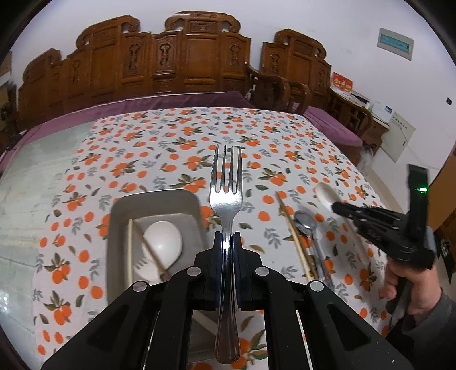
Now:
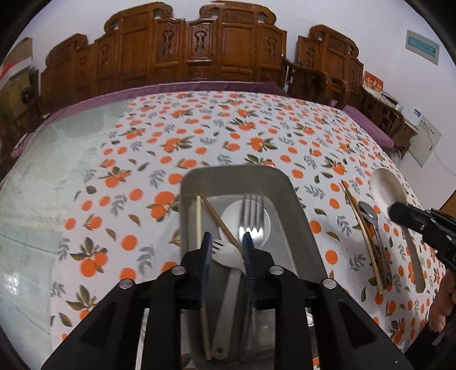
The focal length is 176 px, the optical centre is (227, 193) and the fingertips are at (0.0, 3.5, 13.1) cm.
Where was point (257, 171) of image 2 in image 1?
[173, 195]
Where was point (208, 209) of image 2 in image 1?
[136, 230]
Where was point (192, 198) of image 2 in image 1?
[124, 220]
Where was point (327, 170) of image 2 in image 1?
[263, 182]
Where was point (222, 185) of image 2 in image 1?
[147, 208]
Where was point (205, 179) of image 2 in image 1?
[131, 205]
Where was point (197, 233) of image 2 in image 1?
[128, 250]
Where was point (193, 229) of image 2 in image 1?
[126, 247]
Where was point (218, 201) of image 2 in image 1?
[144, 222]
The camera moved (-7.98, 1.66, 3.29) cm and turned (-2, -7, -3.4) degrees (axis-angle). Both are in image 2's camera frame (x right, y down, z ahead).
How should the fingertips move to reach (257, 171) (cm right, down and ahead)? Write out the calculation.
In image 1: (173, 195)
Lens distortion: small
Corrected for the turn = (173, 195) rotated by (2, 7, 3.4) degrees = (196, 186)
Shift in x = 196 - 257 = -61 px
Pixels from centre = 196 - 227 = -31 px
Depth = (focal length × move right - pixels from centre × move ahead) / shift = (176 × (-7.98) - (-31) × 3.29) / (-61) = (-1404.48 - (-101.99)) / (-61) = -1302.49 / (-61) = 21.4 cm
Right of the camera = (x - centre x) × depth / focal length = (257 - 227) × 21.4 / 176 = 3.6 cm
Down from the camera = (y - centre y) × depth / focal length = (171 - 193) × 21.4 / 176 = -2.7 cm
Offset = (right, down, depth) - fingertips = (3.6, -2.7, 21.4) - (0.0, 3.5, 13.1) = (3.6, -6.2, 8.3) cm
Between the fingers? no
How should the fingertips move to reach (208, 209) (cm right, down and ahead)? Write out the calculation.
In image 1: (136, 230)
Lens distortion: too large to triangulate
Depth by eye ≈ 20.9 cm
Right of the camera = (x - centre x) × depth / focal length = (208 - 227) × 20.9 / 176 = -2.3 cm
Down from the camera = (y - centre y) × depth / focal length = (209 - 193) × 20.9 / 176 = 1.9 cm
Offset = (right, down, depth) - fingertips = (-2.3, 1.9, 20.9) - (0.0, 3.5, 13.1) = (-2.3, -1.6, 7.8) cm
Between the fingers? no
